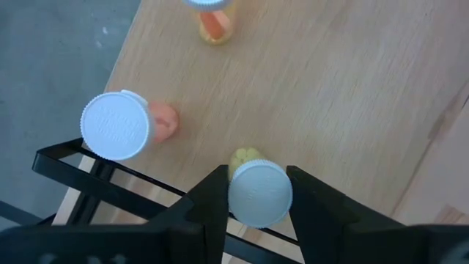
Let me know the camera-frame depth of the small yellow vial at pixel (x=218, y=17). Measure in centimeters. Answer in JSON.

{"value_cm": 13.1}

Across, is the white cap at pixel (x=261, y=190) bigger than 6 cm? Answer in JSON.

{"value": false}

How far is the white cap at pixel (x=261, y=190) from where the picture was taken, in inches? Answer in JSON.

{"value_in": 3.7}

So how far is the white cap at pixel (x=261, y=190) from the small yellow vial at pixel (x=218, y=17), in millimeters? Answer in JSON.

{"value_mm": 97}

